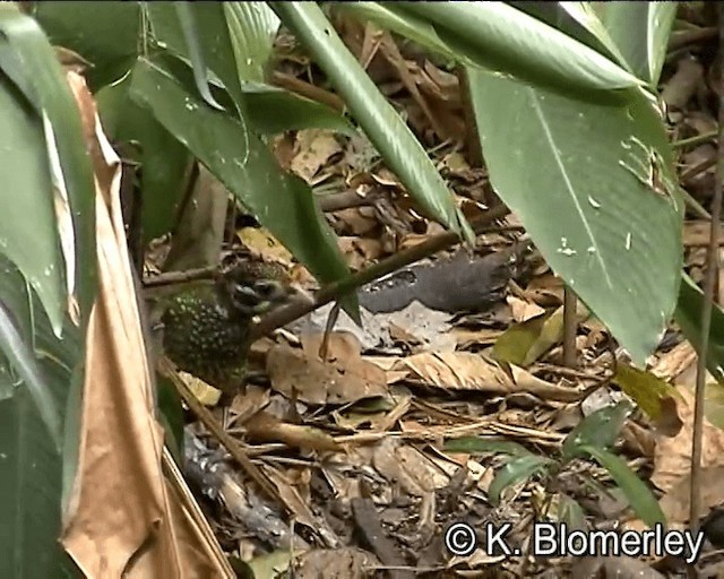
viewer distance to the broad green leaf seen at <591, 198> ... 1.38 m.
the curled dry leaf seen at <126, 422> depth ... 1.21 m.
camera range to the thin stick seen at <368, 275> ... 1.64 m.
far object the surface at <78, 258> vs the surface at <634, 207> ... The surface at <634, 207>.
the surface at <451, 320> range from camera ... 2.27 m.
